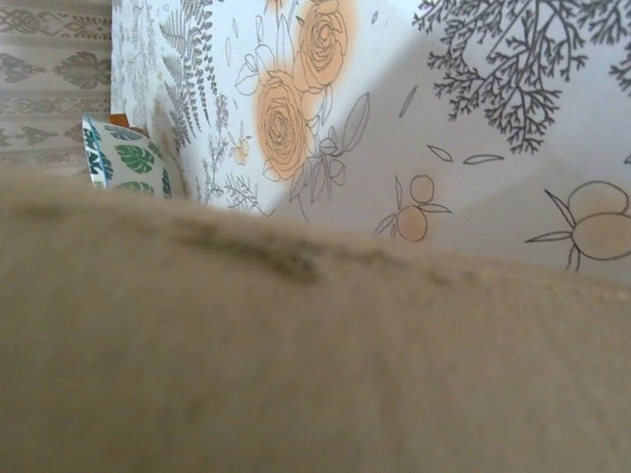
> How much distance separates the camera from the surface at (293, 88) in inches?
5.7
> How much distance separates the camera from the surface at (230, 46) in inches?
7.2
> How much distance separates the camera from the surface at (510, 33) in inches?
3.0
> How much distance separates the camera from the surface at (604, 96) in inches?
2.6
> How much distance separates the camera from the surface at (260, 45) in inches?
6.3
